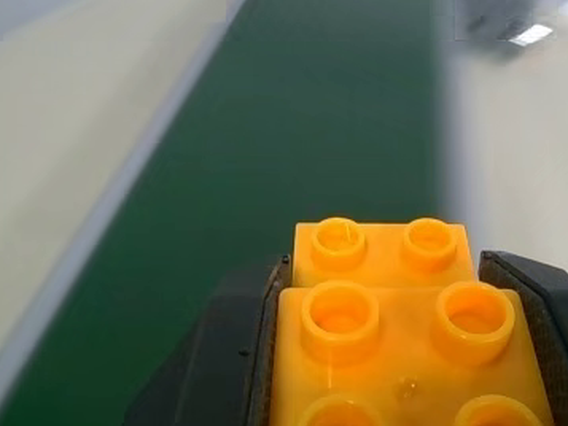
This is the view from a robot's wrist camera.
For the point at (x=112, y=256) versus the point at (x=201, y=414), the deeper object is the point at (x=112, y=256).
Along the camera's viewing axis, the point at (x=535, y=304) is 8 centimeters out.
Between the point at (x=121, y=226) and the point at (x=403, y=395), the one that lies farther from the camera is the point at (x=121, y=226).
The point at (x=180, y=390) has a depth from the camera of 7 centimeters.
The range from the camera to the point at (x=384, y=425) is 6 centimeters.
